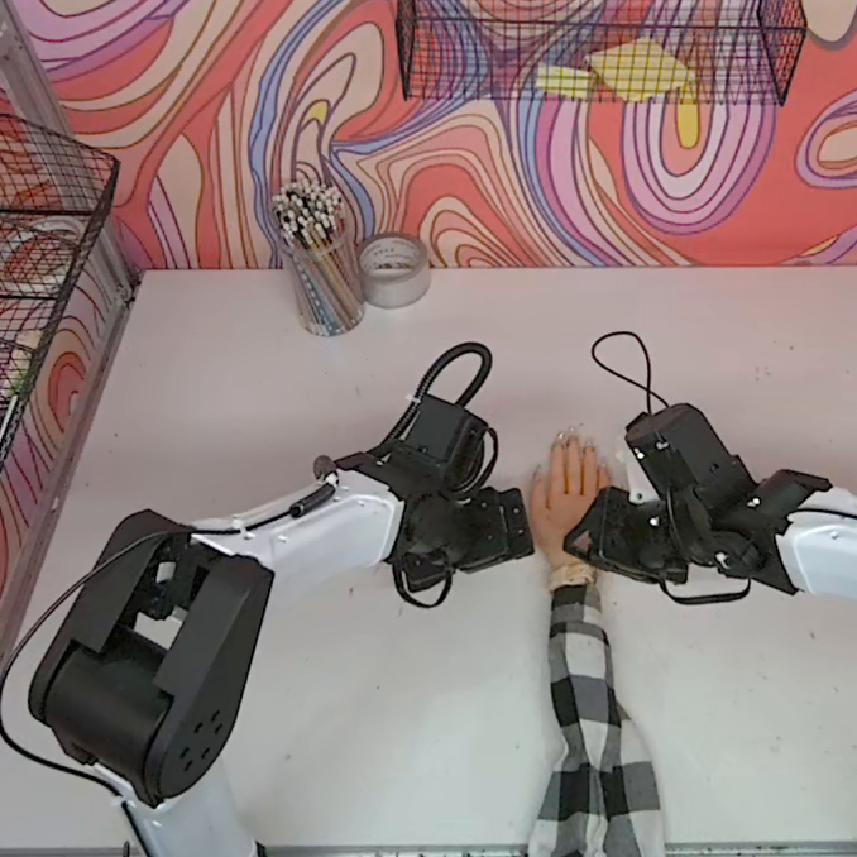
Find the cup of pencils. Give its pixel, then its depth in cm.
(325, 269), 108.5 cm
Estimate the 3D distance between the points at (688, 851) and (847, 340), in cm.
62.7
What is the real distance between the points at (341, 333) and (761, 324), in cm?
53.4
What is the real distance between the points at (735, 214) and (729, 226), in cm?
1.9
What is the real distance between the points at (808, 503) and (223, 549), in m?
0.387
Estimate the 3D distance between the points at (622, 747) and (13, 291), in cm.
68.1
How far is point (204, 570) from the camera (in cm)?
52.0
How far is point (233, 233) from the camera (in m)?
1.216
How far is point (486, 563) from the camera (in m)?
0.844
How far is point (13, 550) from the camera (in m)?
1.015
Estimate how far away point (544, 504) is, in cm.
97.3
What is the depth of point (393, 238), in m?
1.217
